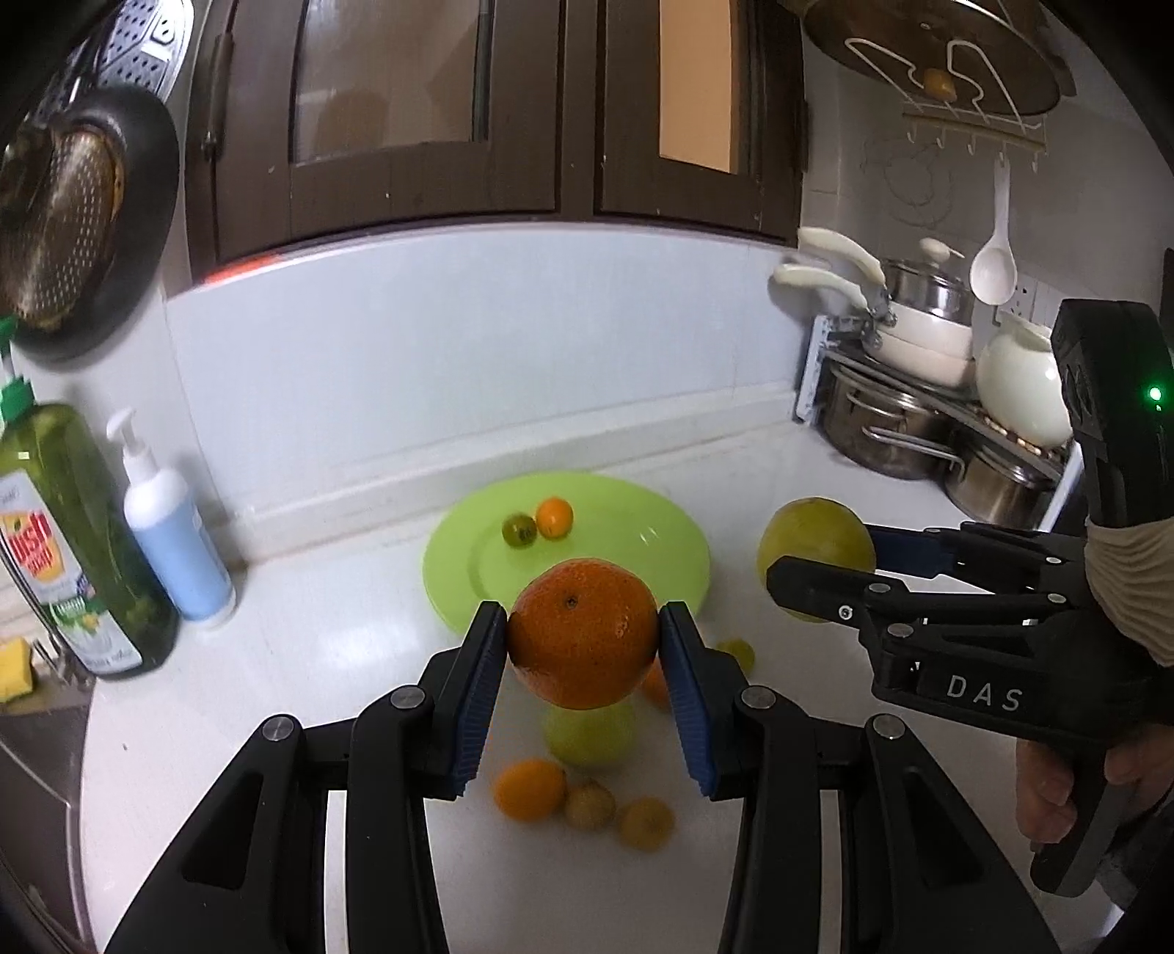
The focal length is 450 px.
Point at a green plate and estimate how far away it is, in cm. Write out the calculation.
Position in the image: (625, 525)
Opposite edges: (423, 560), (703, 535)
Apparent span = √((703 − 423)² + (560 − 535)²) = 281 px
Physical span ≈ 22.5 cm
Distance = focal length × physical span / apparent span = 450 × 22.5 / 281 = 36.0 cm
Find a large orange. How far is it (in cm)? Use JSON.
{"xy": [580, 634], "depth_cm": 10.6}
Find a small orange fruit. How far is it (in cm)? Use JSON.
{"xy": [532, 789], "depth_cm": 18.6}
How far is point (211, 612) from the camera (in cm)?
26.5
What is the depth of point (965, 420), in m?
0.375
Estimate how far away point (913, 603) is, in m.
0.098
